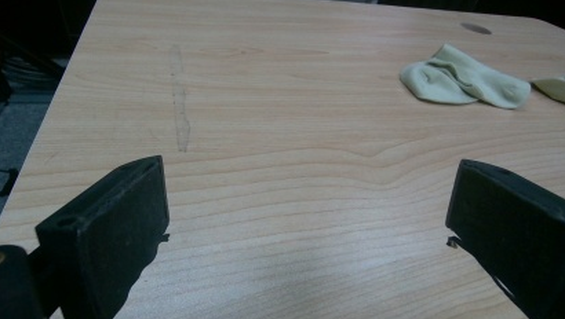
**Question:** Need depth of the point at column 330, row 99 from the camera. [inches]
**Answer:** 9.9

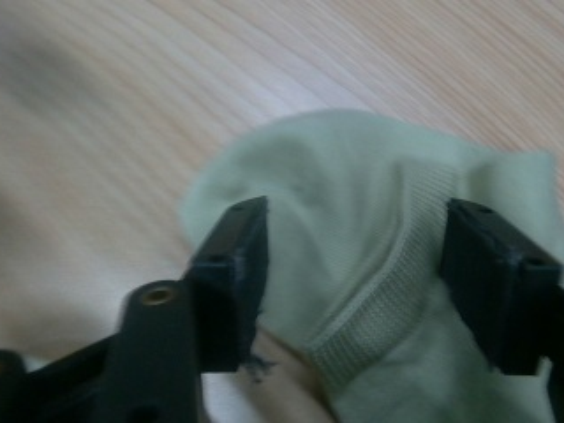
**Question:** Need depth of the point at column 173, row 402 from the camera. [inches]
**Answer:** 1.9

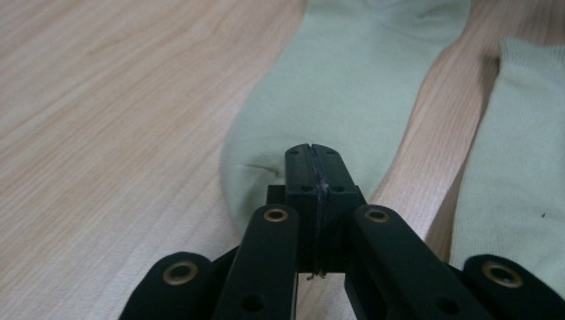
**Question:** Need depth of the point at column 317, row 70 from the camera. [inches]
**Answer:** 6.3

